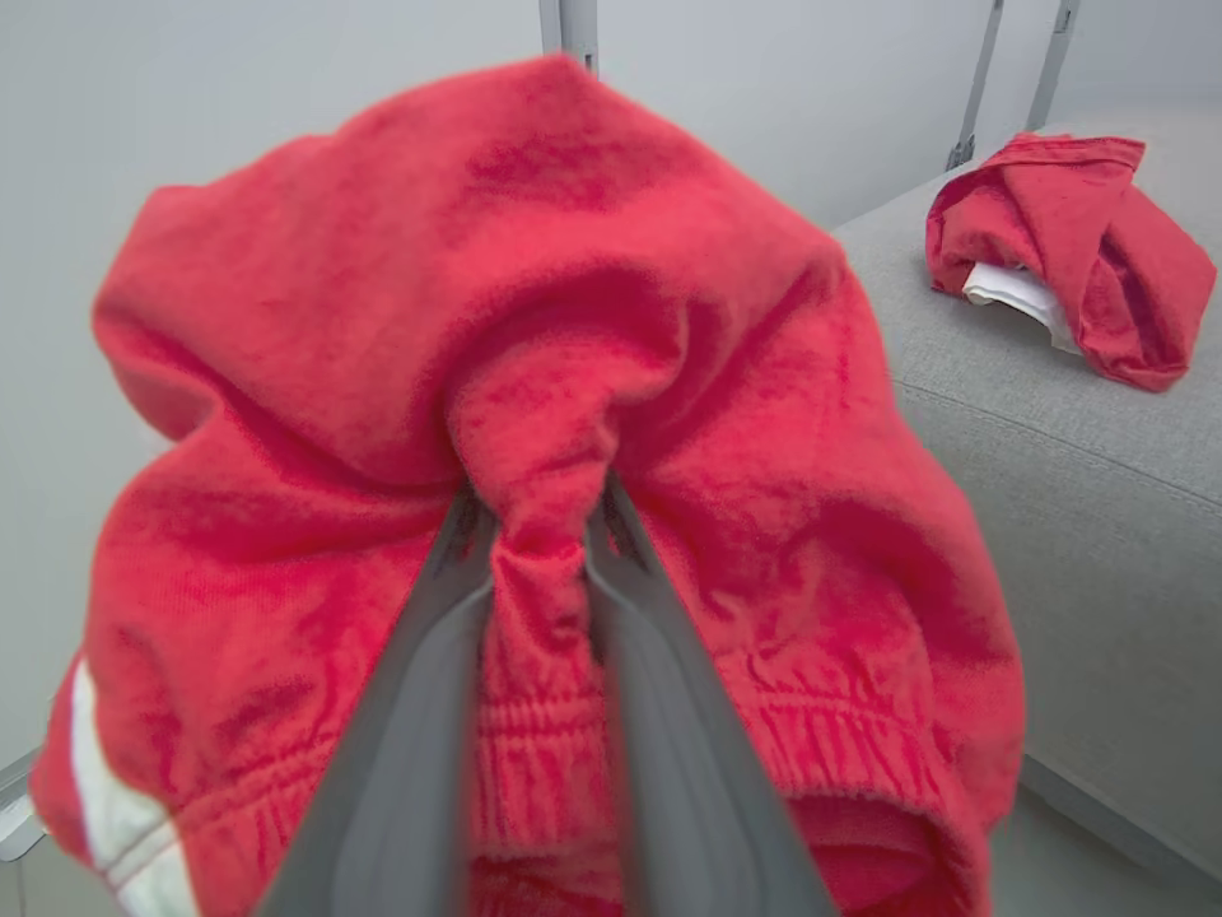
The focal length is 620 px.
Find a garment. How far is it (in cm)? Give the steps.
Location: (1050, 214)
Edges: (962, 175), (1207, 303)
Size in pixels = √((1207 − 962)² + (303 − 175)²) = 276 px
Actual size ≈ 17.5 cm
Distance = focal length × actual size / size in pixels = 620 × 17.5 / 276 = 39.3 cm
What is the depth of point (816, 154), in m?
0.998
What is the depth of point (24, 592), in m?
0.498
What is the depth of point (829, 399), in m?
0.108
